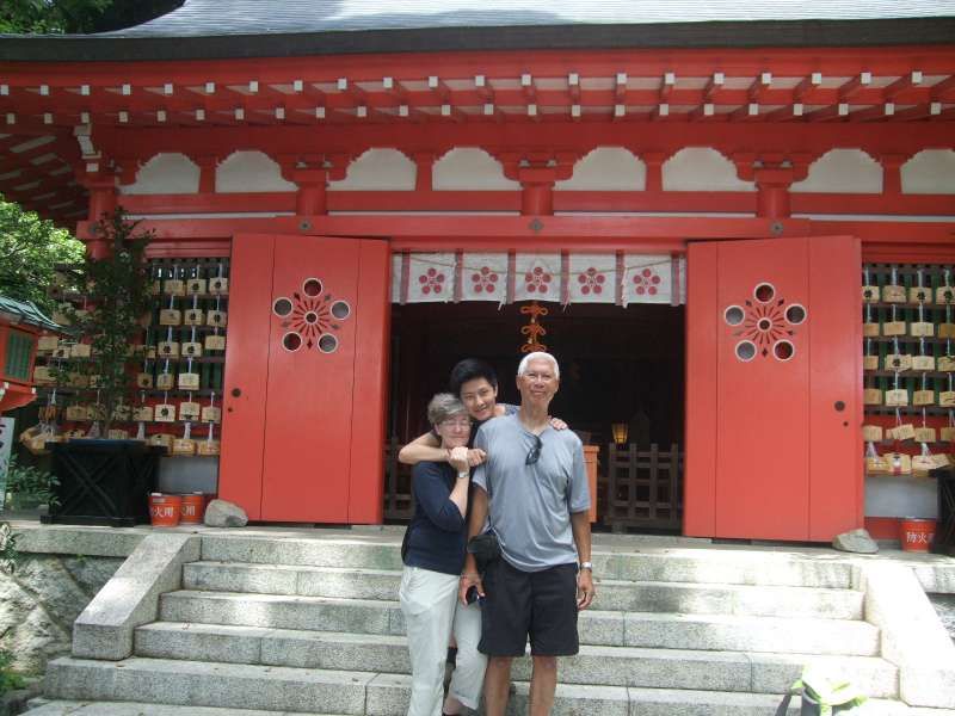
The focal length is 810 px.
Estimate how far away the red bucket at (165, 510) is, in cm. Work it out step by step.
Edges: (164, 493), (164, 527)
Physical size ≈ 25.8 cm
Size in the image = 527 − 493 = 34 px
Distance from the camera = focal length × physical size ÷ size in the image = 810 × 25.8 ÷ 34 = 614.6 cm
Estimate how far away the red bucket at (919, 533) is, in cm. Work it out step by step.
Edges: (898, 535), (935, 535)
Physical size ≈ 27.1 cm
Size in the image = 935 − 898 = 37 px
Distance from the camera = focal length × physical size ÷ size in the image = 810 × 27.1 ÷ 37 = 593.3 cm
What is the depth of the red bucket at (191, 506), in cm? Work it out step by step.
Edges: (193, 492), (193, 524)
Physical size ≈ 25.2 cm
Size in the image = 524 − 492 = 32 px
Distance from the camera = focal length × physical size ÷ size in the image = 810 × 25.2 ÷ 32 = 637.9 cm
